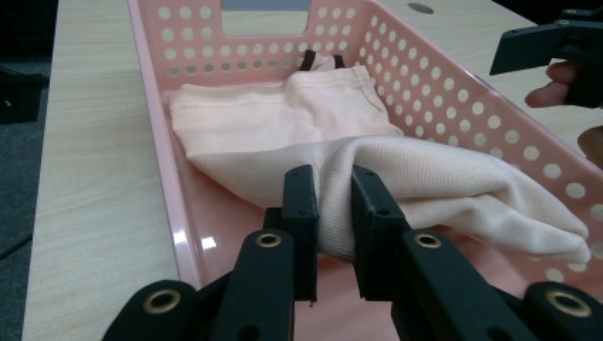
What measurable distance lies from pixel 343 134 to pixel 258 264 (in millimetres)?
200

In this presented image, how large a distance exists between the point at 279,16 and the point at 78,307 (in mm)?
411

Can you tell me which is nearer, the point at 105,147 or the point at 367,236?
the point at 367,236

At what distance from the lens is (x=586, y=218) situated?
0.168 m

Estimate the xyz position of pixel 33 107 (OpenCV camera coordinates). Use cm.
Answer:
(-102.7, -24.3, 117.2)

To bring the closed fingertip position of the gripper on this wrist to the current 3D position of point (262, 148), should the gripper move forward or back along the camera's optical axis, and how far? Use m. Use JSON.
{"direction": "forward", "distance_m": 0.124}

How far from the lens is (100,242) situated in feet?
0.586

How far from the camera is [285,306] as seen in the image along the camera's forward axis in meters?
0.051

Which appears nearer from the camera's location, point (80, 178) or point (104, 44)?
point (80, 178)

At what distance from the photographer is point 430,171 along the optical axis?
0.100m

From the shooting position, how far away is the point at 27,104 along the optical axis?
1.173m

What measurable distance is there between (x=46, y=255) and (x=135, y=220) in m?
0.046

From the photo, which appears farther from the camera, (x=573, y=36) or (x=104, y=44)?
(x=104, y=44)

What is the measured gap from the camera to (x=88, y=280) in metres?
0.164

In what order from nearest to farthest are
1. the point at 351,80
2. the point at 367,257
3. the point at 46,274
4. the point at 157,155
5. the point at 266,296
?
the point at 266,296 → the point at 367,257 → the point at 157,155 → the point at 46,274 → the point at 351,80

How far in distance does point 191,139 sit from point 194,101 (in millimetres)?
47

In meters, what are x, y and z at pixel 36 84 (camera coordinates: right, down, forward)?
(-1.084, -0.353, 1.251)

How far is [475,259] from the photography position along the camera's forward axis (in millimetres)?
209

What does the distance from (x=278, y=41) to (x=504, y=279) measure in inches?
10.23

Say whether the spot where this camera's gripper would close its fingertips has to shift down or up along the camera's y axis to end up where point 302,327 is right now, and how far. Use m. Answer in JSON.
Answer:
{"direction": "down", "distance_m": 0.076}

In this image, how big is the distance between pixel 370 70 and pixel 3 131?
54.35 inches

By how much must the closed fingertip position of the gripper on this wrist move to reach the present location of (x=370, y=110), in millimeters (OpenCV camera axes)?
(52, -62, 162)

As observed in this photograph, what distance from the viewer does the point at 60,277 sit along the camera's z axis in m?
0.162

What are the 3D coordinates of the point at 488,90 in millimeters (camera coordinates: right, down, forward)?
(126, -54, 206)

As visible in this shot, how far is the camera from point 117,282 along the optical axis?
166 millimetres

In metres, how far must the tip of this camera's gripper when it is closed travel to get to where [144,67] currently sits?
0.120

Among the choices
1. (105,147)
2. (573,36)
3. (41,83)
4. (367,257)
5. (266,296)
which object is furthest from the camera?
(41,83)
